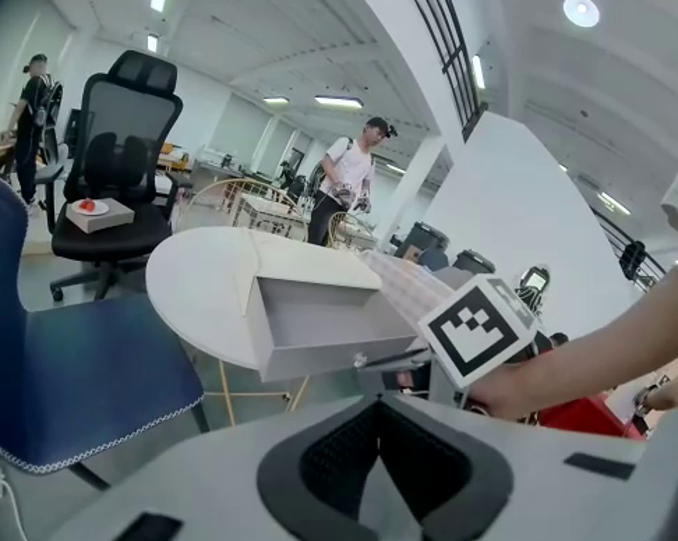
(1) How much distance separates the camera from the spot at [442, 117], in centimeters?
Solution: Approx. 237.1 cm
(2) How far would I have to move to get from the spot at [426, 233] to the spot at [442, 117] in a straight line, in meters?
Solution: Approx. 1.668 m
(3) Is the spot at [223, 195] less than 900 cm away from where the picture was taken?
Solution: Yes
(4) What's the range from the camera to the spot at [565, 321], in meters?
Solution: Approx. 2.126 m
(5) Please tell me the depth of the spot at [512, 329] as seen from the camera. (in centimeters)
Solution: Approx. 11.1 cm
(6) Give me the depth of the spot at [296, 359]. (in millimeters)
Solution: Approx. 208 mm
